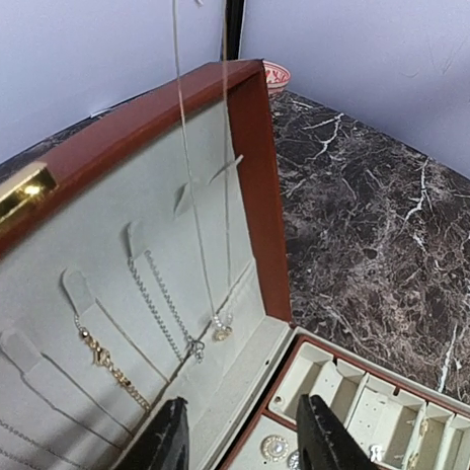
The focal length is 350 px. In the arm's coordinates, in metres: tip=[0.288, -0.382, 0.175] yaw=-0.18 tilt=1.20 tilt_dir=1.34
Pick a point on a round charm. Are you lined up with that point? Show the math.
Round charm: pixel (275, 447)
Going straight down, the gripper lands at: (222, 456)
Gap right in the picture ≈ 0.030 m
Gap up in the picture ≈ 0.005 m
Picture right, in the arm's axes = (cos(yaw), sin(yaw)) = (cos(-0.18), sin(-0.18)) = (0.984, -0.179)
Picture up, in the arm's axes = (-sin(yaw), cos(yaw)) = (0.179, 0.984)
Move = gap right · picture right + gap up · picture up = 0.030 · (0.984, -0.179) + 0.005 · (0.179, 0.984) = (0.030, 0.000) m
Goal = tip + move = (0.288, -0.382) + (0.030, 0.000) = (0.318, -0.382) m
Distance to move = √(0.030² + 0.000²) = 0.030 m
Lined up (within 0.02 m)? 0.030 ≥ 0.02, so no
